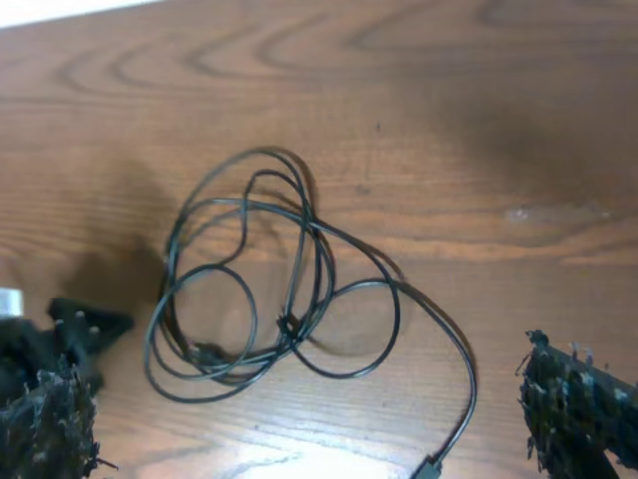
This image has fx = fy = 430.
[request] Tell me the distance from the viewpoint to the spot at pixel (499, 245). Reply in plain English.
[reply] That's 39.8 centimetres.
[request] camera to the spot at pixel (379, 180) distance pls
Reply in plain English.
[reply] Estimated at 43.4 centimetres.
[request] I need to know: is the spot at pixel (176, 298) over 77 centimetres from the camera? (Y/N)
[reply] N
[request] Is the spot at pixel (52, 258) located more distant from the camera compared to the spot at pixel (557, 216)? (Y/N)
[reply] Y
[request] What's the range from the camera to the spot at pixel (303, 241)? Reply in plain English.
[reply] 43.4 centimetres, roughly.
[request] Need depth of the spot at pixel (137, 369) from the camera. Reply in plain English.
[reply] Approximately 44.3 centimetres.
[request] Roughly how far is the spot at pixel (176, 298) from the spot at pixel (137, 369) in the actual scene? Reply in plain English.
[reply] I'd say 8.4 centimetres.
